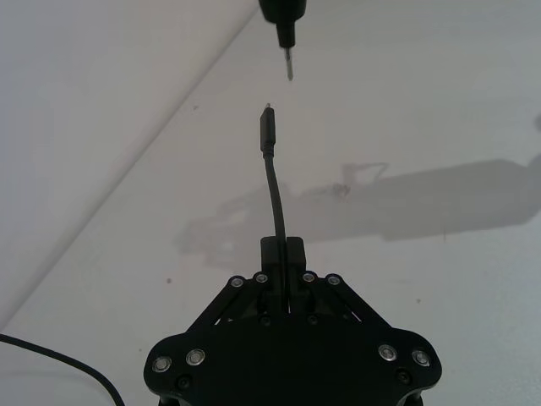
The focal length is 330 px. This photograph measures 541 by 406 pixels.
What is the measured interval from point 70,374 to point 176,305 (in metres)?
0.10

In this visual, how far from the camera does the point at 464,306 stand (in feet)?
0.74

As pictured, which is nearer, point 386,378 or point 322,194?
point 386,378

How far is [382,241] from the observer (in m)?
0.27

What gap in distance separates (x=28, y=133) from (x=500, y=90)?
51.1 centimetres

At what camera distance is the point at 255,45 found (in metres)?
0.58

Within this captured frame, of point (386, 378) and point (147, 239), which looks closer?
point (386, 378)

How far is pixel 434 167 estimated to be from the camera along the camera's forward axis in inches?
12.34

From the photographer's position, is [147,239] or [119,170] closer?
[147,239]

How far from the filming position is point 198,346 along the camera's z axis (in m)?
0.10

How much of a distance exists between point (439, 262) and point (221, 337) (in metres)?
0.20

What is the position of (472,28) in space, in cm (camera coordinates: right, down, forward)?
(29.0, -25.2, 47.1)

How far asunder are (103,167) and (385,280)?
0.36 meters

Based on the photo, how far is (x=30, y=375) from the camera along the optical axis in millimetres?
280

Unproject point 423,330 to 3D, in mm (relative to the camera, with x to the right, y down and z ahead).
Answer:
(103, 84, 221)

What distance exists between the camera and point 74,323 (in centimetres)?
30.0

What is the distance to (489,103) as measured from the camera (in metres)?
0.36
